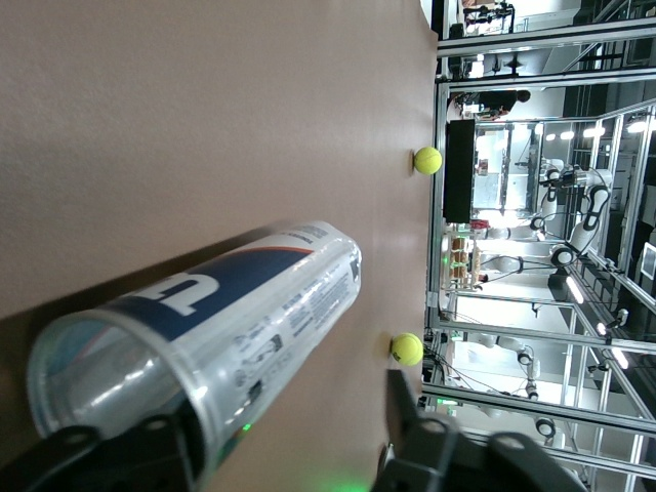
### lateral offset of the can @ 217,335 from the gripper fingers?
Left: 0.030 m

